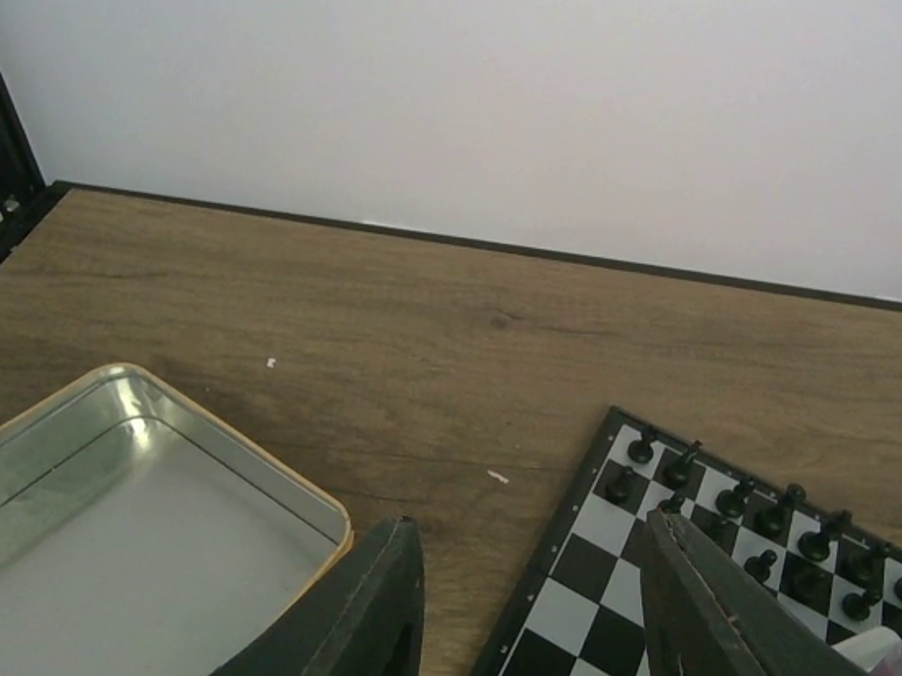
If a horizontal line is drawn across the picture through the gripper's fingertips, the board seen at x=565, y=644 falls below it.
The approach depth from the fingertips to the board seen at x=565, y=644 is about 16.7 centimetres.
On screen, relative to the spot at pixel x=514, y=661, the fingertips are higher.
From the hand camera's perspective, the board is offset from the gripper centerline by 23.0 centimetres down.
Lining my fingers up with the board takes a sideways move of 1.8 centimetres to the right.
